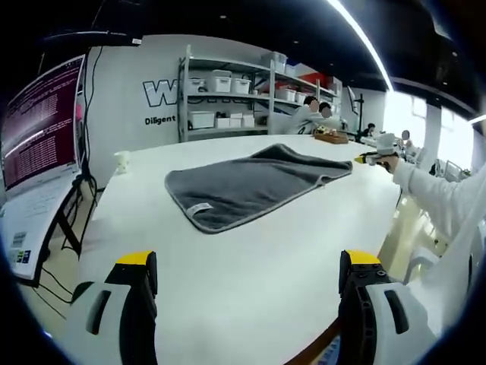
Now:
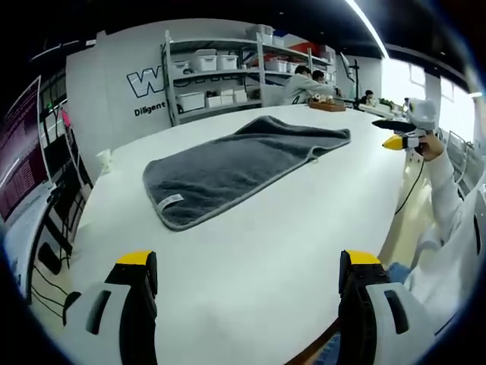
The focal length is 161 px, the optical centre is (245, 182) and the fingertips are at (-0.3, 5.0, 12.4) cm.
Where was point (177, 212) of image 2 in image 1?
[209, 218]
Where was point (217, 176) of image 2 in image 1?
[242, 192]
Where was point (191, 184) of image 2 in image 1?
[218, 196]
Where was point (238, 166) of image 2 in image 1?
[259, 185]
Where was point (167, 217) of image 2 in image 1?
[199, 221]
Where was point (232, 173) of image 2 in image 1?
[255, 191]
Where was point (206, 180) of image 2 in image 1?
[232, 194]
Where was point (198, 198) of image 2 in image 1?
[227, 208]
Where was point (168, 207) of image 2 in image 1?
[198, 213]
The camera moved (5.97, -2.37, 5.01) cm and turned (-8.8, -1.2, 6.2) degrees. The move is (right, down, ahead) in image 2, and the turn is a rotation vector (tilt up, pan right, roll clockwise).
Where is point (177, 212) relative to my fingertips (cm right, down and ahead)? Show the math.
Match in image 1: (209, 218)
Lens distortion: too large to triangulate
Estimated depth ≈ 25.8 cm
Right of the camera ≈ -11.8 cm
Down from the camera ≈ 5.3 cm
Offset = (right, down, depth) - fingertips = (-11.8, 5.3, 25.8) - (-0.3, 5.0, 12.4) = (-11.5, 0.3, 13.4) cm
Between the fingers? no
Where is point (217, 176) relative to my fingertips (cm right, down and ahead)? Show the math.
Match in image 1: (242, 192)
Lens distortion: small
With the camera's turn undone = (242, 192) rotated by (8.8, 1.2, -6.2) degrees = (245, 167)
Shift in x = 245 - 217 = 28 px
Pixels from centre = 245 - 245 = 0 px
Depth = (focal length · move right - pixels from centre · move ahead) / shift = (161 · 5.97 - 0 · 5.01) / 28 = (961.17 - 0) / 28 = 961.17 / 28 = 34.3 cm
Right of the camera ≈ -6.1 cm
Down from the camera ≈ -1.2 cm
Offset = (right, down, depth) - fingertips = (-6.1, -1.2, 34.3) - (-0.3, 5.0, 12.4) = (-5.8, -6.2, 21.9) cm
Between the fingers? no
